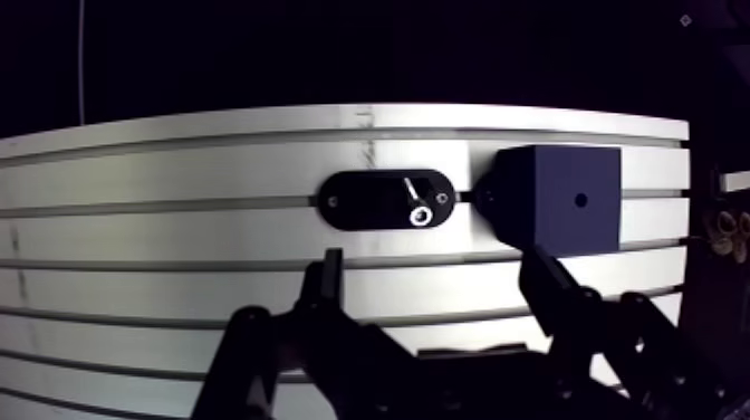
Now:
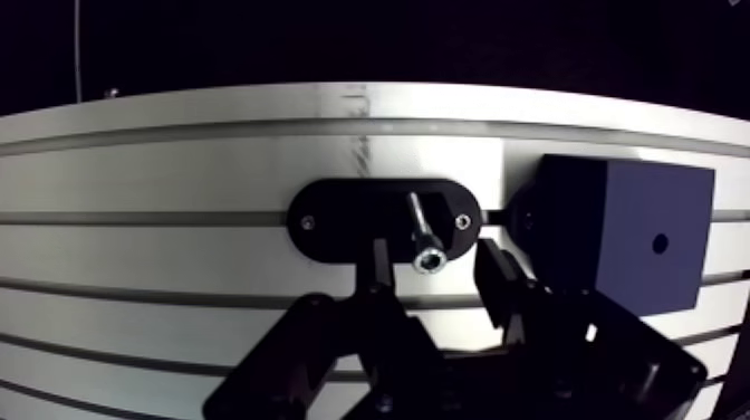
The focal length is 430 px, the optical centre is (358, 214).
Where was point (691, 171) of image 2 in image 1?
[600, 151]
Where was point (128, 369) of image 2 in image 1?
[181, 331]
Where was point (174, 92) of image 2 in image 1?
[230, 109]
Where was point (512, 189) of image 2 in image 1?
[477, 175]
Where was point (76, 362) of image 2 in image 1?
[132, 331]
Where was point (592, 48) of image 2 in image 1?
[531, 73]
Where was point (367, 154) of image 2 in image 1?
[373, 153]
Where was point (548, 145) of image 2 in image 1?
[501, 143]
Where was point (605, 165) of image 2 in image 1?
[533, 149]
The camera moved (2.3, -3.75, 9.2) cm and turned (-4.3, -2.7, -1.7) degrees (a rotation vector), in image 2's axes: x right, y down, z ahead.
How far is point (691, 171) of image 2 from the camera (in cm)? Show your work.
In image 1: (600, 151)
Lens distortion: too large to triangulate
Depth: about 16.1 cm
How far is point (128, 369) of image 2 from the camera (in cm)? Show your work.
In image 1: (181, 331)
Lens distortion: too large to triangulate
Depth: about 25.3 cm
